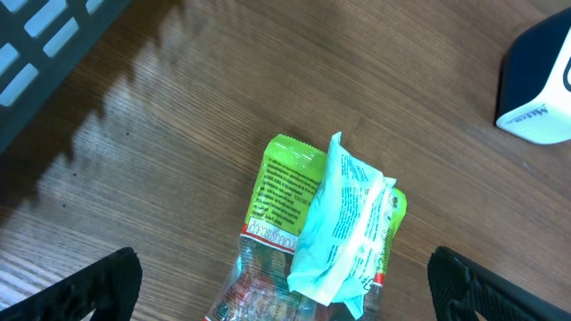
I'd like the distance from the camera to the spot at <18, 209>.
Approx. 19.1 cm

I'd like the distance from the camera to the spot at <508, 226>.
Approx. 30.8 cm

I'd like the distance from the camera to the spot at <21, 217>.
Approx. 19.0 cm

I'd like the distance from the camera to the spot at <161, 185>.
Approx. 21.8 cm

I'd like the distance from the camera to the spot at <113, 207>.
Approx. 20.6 cm

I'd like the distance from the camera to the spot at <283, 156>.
Approx. 23.1 cm

